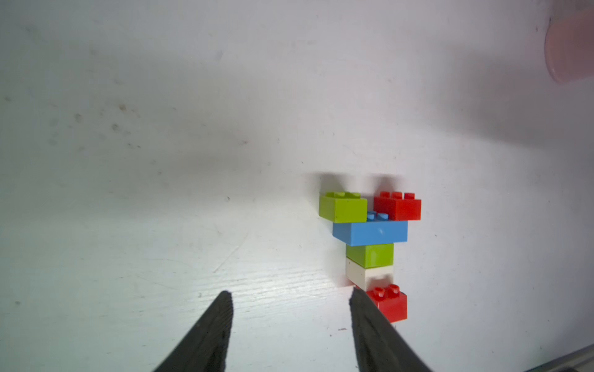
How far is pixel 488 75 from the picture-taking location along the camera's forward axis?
26.7 cm

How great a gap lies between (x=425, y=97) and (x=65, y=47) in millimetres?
322

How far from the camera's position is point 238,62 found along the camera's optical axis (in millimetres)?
176

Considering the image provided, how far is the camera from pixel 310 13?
19.4 cm

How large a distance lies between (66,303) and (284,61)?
9.41 inches

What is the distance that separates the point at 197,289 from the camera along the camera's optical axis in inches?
6.67

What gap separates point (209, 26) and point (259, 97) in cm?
6.4

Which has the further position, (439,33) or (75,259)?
(439,33)

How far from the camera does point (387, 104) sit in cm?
22.2

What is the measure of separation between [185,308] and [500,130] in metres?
0.409

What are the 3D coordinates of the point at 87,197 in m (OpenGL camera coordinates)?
(-0.147, -0.010, -0.148)

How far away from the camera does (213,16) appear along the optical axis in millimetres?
170

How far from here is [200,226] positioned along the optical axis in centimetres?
17.0

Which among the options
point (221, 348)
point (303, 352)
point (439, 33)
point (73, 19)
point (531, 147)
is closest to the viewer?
point (221, 348)

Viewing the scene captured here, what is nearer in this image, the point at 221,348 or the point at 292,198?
the point at 221,348

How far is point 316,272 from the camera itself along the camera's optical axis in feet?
0.659

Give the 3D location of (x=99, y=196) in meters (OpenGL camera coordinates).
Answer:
(-0.141, -0.009, -0.149)
